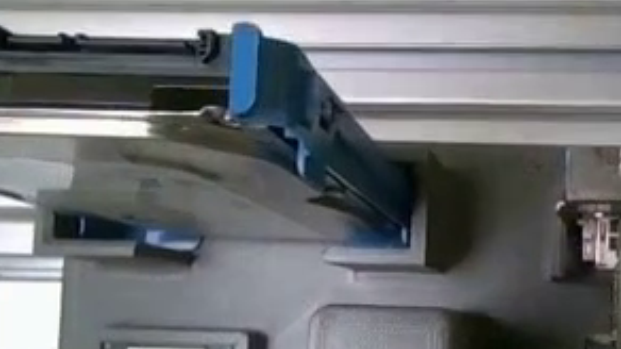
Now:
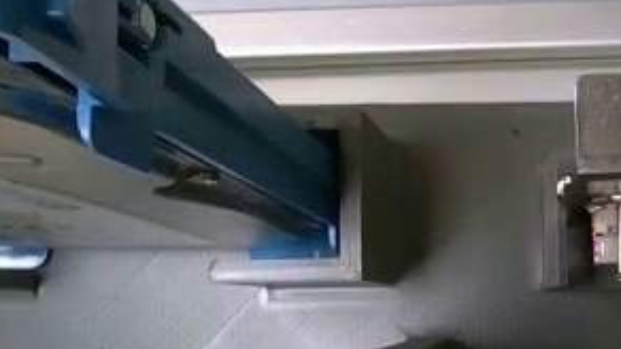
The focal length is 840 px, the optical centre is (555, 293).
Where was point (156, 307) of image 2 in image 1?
[274, 280]
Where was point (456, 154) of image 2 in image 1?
[493, 180]
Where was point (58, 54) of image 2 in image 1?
[302, 133]
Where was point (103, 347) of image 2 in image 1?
[232, 309]
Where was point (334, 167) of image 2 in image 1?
[409, 187]
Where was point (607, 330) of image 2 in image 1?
[596, 313]
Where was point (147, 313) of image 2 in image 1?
[267, 284]
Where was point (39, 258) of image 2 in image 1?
[194, 243]
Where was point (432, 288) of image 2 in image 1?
[471, 276]
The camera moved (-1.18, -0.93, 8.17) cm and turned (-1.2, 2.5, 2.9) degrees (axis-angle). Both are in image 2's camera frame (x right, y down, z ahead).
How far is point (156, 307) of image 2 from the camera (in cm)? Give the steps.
In image 1: (274, 280)
Lens distortion: small
With the camera's turn undone = (274, 280) rotated by (1.2, -2.5, -2.9) degrees = (232, 277)
Parallax in x = 232 - 156 = 76 px
Pixels from centre = 232 - 555 = -323 px
Depth = (focal length · move right - pixels from centre · move ahead) / parallax = (840 · (-1.18) - (-323) · 8.17) / 76 = (-991.2 - (-2638.91)) / 76 = 1647.71 / 76 = 21.7 cm
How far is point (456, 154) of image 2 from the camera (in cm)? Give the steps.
In image 1: (493, 180)
Lens distortion: small
With the camera's turn undone = (493, 180) rotated by (1.2, -2.5, -2.9) degrees = (450, 166)
Parallax in y = 166 - 154 = 12 px
Pixels from centre = 166 - 293 = -127 px
Depth = (focal length · move down - pixels from centre · move ahead) / parallax = (840 · (-0.93) - (-127) · 8.17) / 12 = (-781.2 - (-1037.59)) / 12 = 256.39 / 12 = 21.4 cm
